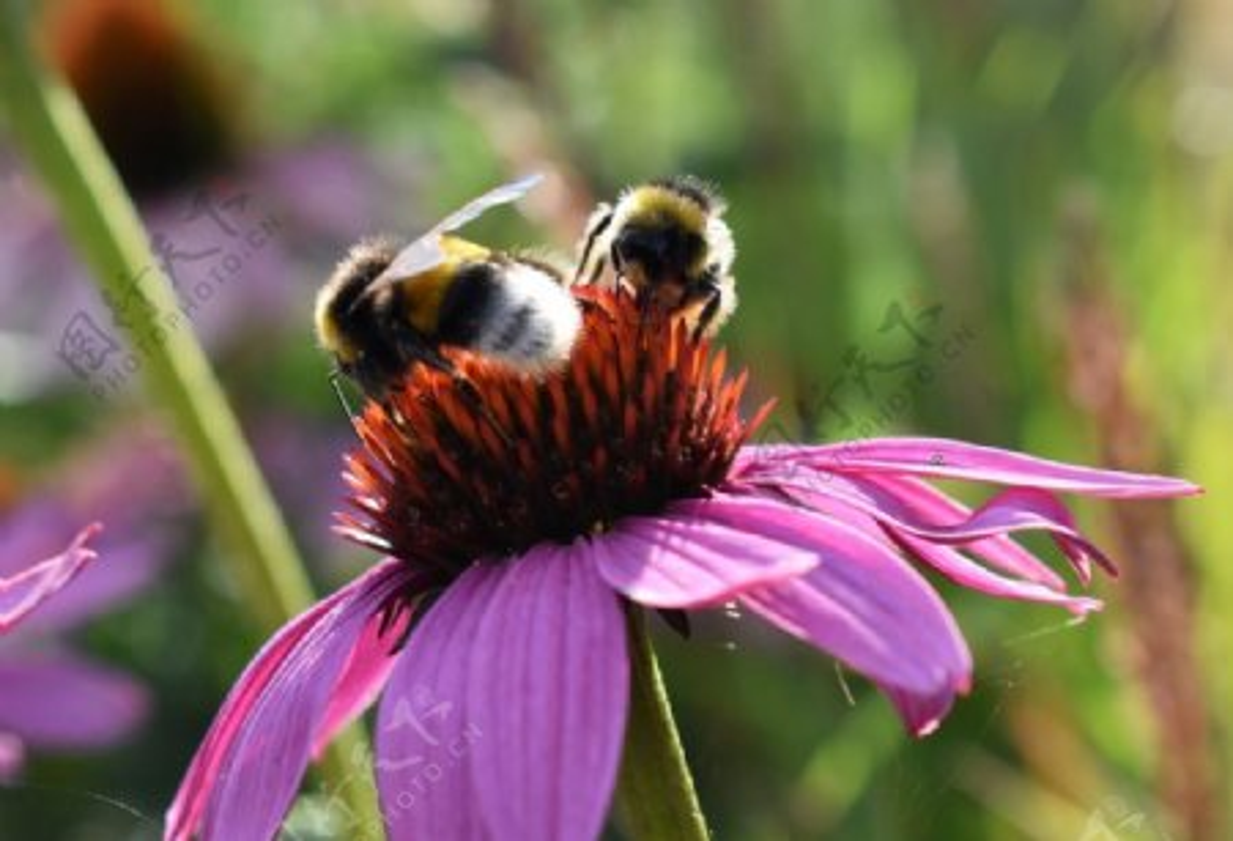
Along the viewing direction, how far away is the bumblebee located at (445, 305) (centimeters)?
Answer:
27 cm
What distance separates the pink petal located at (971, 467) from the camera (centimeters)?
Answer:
27 cm
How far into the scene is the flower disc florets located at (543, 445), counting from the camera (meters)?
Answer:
0.28 m
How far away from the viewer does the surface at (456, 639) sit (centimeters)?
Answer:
25 cm
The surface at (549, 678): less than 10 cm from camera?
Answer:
no
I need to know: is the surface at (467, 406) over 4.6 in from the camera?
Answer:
yes
